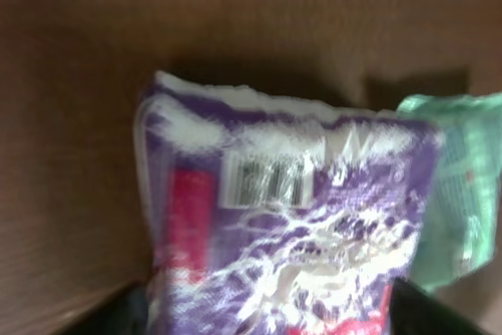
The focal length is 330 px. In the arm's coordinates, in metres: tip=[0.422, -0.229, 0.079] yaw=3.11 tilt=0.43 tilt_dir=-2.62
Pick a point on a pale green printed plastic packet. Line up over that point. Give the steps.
Pale green printed plastic packet: at (455, 251)
Where the gripper would land: (244, 260)
Gap right in the picture ≈ 0.132 m
Gap up in the picture ≈ -0.027 m (measured in the arm's xy plane; from this camera angle, the point appears above the landing spot)
Picture right, in the arm's axes = (cos(yaw), sin(yaw)) = (cos(3.11), sin(3.11)) = (-1.000, 0.032)
Picture up, in the arm's axes = (-sin(yaw), cos(yaw)) = (-0.032, -1.000)
Move = gap right × picture right + gap up × picture up = 0.132 × (-1.000, 0.032) + (-0.027) × (-0.032, -1.000) = (-0.131, 0.031) m
New position = tip + move = (0.422, -0.229) + (-0.131, 0.031) = (0.291, -0.198) m
Length of the move = √((-0.131)² + 0.031²) = 0.135 m
Lined up before moving (within 0.02 m)? 0.135 ≥ 0.02, so no
